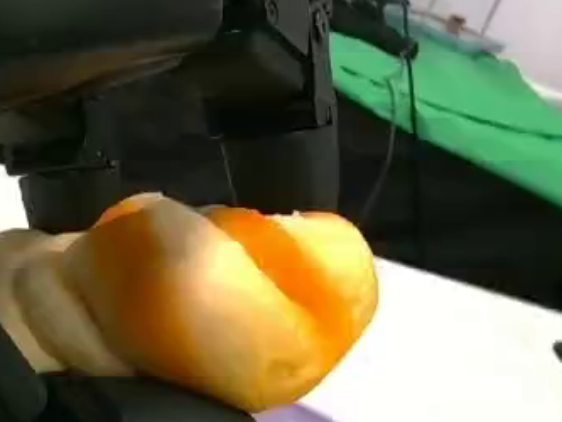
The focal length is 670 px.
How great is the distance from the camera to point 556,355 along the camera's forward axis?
1.634 ft

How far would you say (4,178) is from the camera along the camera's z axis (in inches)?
17.09

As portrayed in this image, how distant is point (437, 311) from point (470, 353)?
5.1 cm

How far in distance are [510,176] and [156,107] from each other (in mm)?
374

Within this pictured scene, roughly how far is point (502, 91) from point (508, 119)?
8.06 inches

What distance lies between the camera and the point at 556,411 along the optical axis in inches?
16.47

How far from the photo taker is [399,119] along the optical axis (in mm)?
688

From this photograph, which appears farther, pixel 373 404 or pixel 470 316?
pixel 470 316

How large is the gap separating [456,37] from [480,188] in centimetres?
70.2

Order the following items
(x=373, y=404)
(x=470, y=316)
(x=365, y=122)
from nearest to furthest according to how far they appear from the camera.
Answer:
(x=373, y=404)
(x=470, y=316)
(x=365, y=122)

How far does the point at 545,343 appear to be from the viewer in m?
0.511

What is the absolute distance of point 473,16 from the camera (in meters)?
1.829

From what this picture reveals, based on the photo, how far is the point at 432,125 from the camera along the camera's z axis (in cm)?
69.1

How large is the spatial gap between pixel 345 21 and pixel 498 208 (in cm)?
44.1

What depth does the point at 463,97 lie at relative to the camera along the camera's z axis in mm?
796

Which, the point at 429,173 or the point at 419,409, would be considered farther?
the point at 429,173

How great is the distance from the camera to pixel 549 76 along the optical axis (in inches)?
73.71

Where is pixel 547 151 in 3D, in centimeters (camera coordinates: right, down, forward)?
(27.5, -6.2, 71.1)

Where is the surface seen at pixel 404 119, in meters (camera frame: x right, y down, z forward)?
(0.124, -0.094, 0.689)

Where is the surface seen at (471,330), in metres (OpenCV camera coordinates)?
(0.135, 0.085, 0.484)

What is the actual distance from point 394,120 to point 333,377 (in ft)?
1.258

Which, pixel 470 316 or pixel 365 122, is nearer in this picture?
pixel 470 316

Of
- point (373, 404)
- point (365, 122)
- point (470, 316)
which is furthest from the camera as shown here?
point (365, 122)
